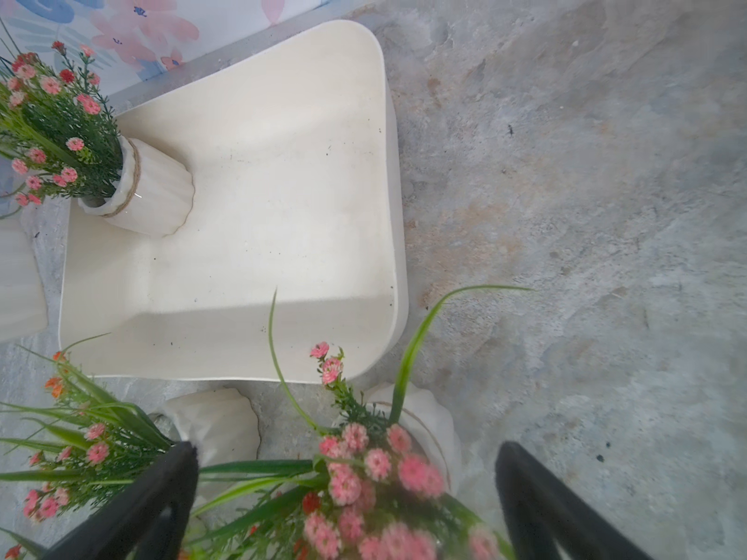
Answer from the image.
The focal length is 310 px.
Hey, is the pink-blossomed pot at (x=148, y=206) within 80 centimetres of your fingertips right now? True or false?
True
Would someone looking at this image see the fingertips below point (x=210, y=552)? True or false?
False
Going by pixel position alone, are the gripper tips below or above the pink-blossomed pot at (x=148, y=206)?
Below
